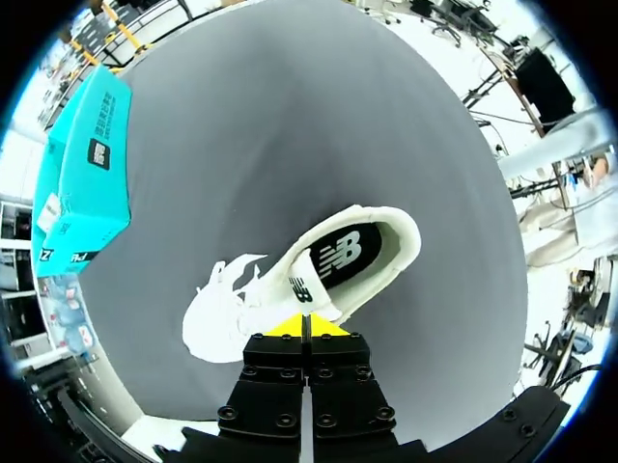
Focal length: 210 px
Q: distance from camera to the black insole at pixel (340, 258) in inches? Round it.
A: 8 in
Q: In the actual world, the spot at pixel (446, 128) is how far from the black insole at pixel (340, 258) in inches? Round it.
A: 12 in
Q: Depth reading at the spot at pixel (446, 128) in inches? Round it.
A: 10 in
